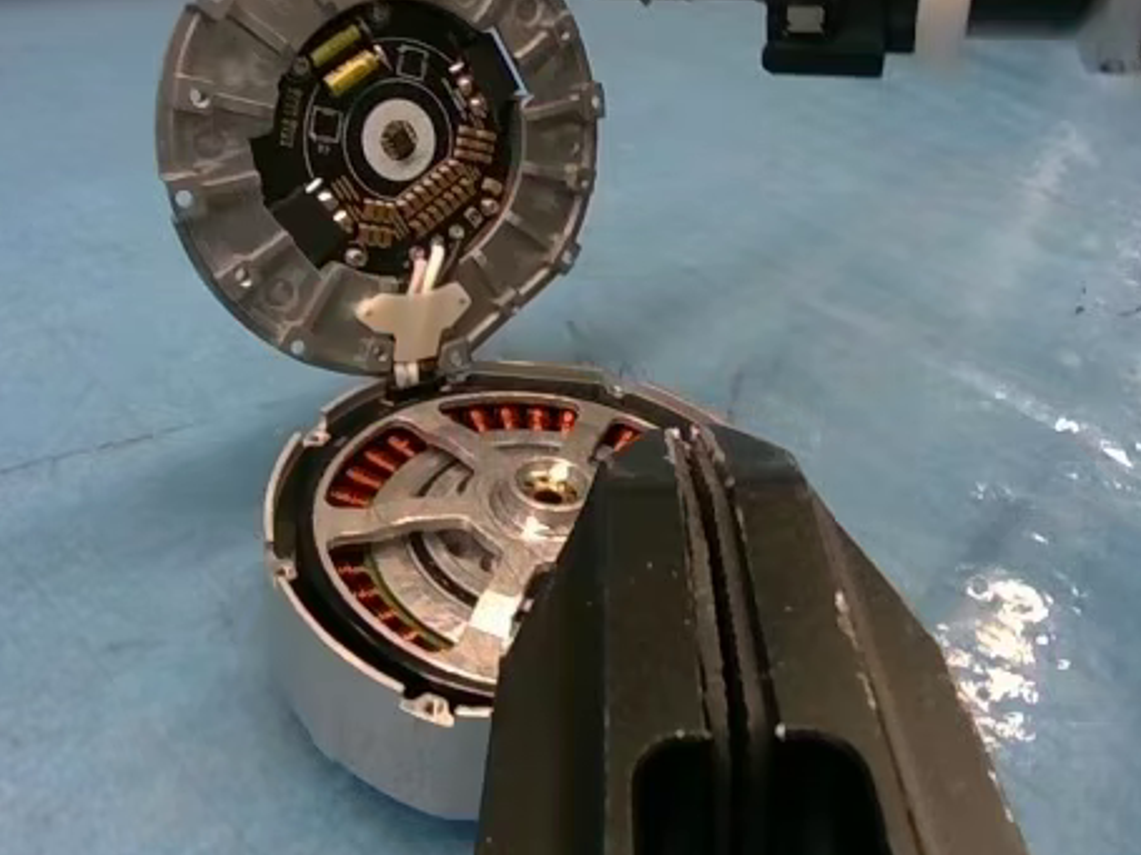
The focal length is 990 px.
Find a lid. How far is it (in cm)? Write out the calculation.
Position in the image: (379, 96)
Opposite edges: (187, 247), (575, 26)
Size in pixels = √((575 − 187)² + (247 − 26)²) = 447 px
Actual size ≈ 8.4 cm
Depth = focal length × actual size ÷ size in pixels = 990 × 8.4 ÷ 447 = 18.6 cm
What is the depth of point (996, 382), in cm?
30.8
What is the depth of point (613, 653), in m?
0.067
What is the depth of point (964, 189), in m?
0.441
